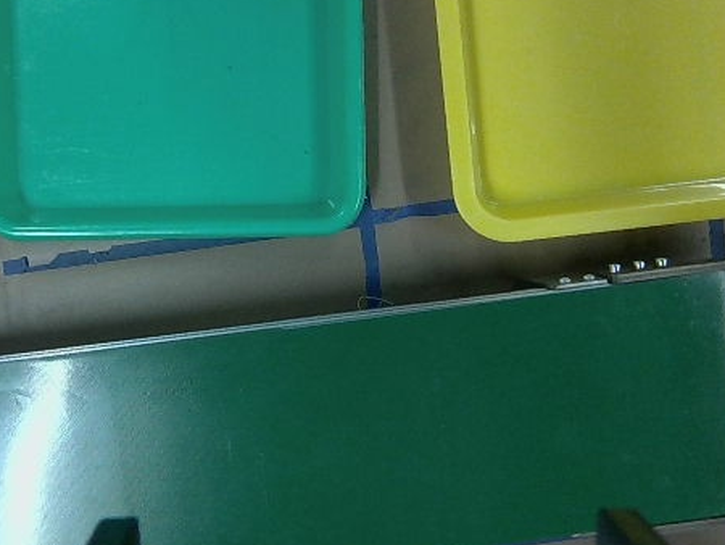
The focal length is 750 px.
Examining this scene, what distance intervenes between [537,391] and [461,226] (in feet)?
0.403

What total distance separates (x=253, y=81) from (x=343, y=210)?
0.107 m

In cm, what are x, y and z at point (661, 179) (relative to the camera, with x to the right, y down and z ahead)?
(20.1, -6.3, 52.0)

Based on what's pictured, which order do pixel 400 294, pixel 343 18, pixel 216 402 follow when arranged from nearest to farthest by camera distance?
pixel 216 402 < pixel 343 18 < pixel 400 294

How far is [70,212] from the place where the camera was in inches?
19.33

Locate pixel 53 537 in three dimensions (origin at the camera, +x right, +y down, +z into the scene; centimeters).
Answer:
(-18.7, 16.1, 44.6)

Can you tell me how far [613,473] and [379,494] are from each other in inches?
5.52

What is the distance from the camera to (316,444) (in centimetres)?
45.0

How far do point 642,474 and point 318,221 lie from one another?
25.0cm

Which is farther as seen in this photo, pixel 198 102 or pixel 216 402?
pixel 198 102

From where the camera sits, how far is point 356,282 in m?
0.513

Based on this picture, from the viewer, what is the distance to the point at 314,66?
497mm

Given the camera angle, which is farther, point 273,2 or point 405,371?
point 273,2

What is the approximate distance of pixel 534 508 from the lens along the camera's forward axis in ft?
1.511

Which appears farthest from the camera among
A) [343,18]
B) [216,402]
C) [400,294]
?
[400,294]

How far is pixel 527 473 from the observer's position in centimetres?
45.9

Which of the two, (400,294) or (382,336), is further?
(400,294)

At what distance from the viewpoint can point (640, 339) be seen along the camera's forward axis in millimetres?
458

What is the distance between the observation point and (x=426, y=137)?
50.8cm

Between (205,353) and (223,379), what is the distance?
1.9cm

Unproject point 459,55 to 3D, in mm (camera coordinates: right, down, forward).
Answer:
(61, -136, 473)

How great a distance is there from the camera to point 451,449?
45.5 centimetres

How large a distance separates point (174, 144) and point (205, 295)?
105mm
